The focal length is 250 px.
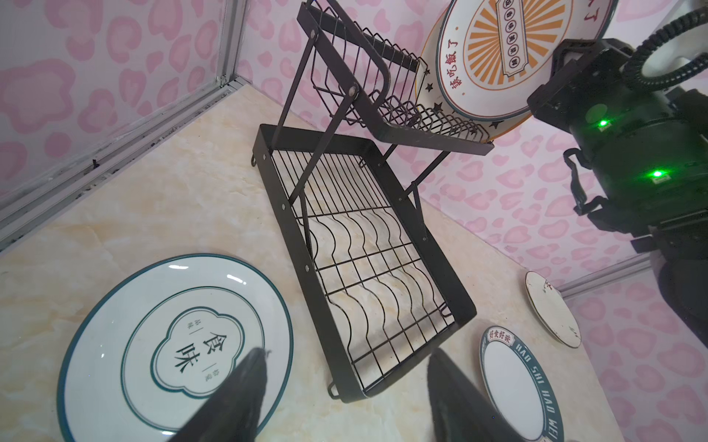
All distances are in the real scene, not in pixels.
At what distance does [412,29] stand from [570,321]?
0.835 meters

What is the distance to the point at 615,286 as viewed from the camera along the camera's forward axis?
0.747 meters

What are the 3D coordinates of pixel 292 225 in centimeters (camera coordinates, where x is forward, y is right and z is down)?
(34.7, -7.4, 0.6)

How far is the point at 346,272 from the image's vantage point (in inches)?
15.66

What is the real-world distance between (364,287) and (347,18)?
0.327 metres

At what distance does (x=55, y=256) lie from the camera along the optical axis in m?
0.255

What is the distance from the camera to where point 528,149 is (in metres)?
0.591

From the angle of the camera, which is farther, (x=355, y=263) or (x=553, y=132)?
(x=553, y=132)

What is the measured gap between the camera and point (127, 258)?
284mm

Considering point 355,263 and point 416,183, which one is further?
point 416,183

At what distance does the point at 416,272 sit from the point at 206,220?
0.375 m

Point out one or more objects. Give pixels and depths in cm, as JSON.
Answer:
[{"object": "flat green-ringed plate", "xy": [114, 325], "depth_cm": 24.0}]

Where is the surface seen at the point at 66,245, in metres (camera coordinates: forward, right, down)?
(0.264, -0.297, 0.025)

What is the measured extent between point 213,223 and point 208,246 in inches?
1.44

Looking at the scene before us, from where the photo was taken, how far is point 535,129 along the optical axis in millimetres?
561

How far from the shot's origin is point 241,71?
607mm

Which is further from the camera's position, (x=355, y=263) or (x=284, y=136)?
(x=284, y=136)

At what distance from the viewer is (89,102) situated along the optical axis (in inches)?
13.41
